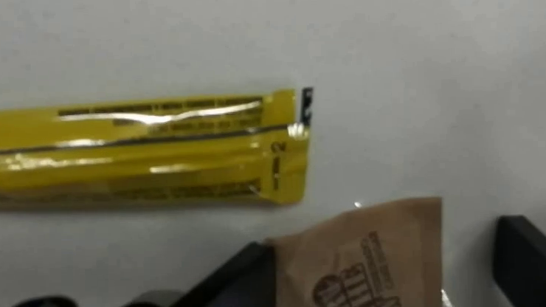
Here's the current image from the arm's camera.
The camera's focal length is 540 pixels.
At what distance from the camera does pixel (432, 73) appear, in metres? Approximately 0.137 metres.
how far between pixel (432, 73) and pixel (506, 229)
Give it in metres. The distance is about 0.052 metres.
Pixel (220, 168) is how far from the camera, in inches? It's 4.8 inches away.
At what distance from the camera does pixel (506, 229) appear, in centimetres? I'd say 15.3 centimetres.
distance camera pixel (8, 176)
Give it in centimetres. Depth: 11.2 centimetres.
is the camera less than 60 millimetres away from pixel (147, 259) no
